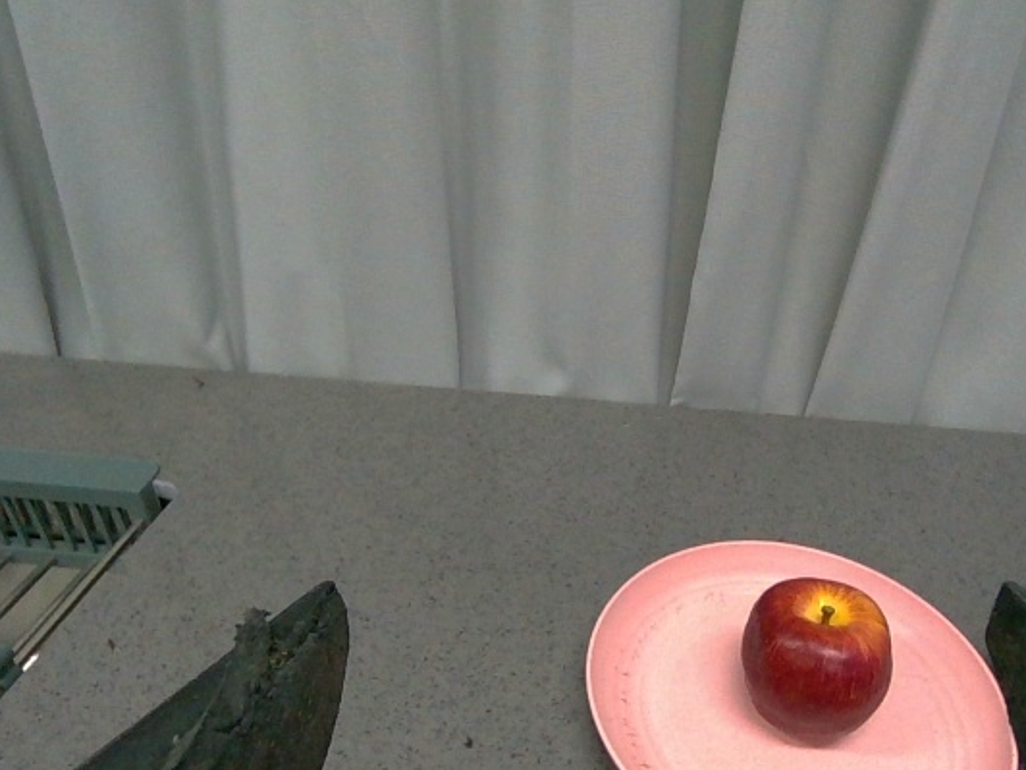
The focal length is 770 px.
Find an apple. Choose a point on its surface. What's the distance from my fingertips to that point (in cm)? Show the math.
Where the fingertips would meet: at (667, 606), depth ~ 10.2 cm
Apple: at (816, 659), depth ~ 37.8 cm
Forward = object depth - fingertip depth = 37.8 - 10.2 = 27.6 cm
Right of the fingertips ~ 10.2 cm
Down from the fingertips ~ 7.6 cm
Distance = sqrt(forward**2 + right**2 + down**2) = sqrt(27.6**2 + 10.2**2 + 7.6**2) = 30.4 cm
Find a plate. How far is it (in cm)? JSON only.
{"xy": [687, 734], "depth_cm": 41.4}
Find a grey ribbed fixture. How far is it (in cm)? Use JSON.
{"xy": [51, 502], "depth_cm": 60.1}
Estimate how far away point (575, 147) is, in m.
0.620
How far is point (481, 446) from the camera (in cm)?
66.3
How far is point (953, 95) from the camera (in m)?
0.567
